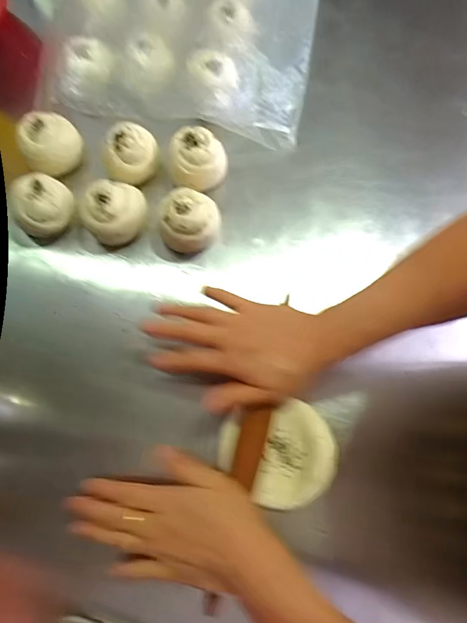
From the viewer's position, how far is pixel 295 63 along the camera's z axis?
54.6 centimetres

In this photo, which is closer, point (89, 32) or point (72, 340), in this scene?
point (89, 32)

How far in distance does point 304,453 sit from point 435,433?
0.186 m

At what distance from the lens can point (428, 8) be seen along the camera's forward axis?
62.5 centimetres

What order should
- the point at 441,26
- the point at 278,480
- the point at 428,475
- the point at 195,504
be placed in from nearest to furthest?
the point at 195,504
the point at 278,480
the point at 428,475
the point at 441,26

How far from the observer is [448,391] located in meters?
0.519

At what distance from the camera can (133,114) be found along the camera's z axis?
1.718ft

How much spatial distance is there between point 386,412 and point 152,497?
0.970ft

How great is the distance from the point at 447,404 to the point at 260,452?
24.2 cm

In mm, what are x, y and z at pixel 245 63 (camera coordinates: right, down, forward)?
(14, -301, 530)

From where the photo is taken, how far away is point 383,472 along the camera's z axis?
50.4cm

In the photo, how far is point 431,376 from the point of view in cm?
53.5

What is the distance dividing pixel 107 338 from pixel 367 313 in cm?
47.8

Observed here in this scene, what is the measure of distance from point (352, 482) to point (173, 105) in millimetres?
483

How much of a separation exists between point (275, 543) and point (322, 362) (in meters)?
0.148

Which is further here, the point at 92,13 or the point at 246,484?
the point at 92,13

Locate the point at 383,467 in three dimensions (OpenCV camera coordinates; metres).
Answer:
(0.173, 0.180, 0.506)

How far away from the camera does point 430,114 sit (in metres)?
0.570

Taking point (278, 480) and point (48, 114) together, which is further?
point (48, 114)

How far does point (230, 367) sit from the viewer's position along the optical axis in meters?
0.398

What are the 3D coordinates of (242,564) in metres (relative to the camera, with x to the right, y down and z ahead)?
(0.007, 0.191, 0.331)

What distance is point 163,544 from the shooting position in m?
0.368

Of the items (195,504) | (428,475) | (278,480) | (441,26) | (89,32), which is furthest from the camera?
(441,26)
